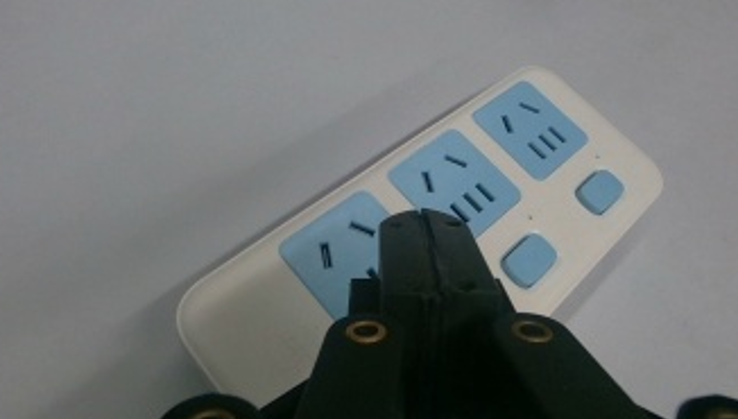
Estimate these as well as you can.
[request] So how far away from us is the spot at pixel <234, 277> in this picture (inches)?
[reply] Roughly 5.2 inches.
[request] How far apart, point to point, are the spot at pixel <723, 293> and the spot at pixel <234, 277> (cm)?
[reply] That's roughly 19.2 centimetres.
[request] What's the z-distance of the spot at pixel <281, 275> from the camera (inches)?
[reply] Looks like 5.3 inches.
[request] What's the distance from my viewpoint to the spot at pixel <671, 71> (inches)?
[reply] It's about 10.1 inches away.
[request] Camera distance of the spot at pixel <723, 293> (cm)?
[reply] Roughly 19.6 centimetres from the viewpoint.
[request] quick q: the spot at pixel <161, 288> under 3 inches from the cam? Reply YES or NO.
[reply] NO
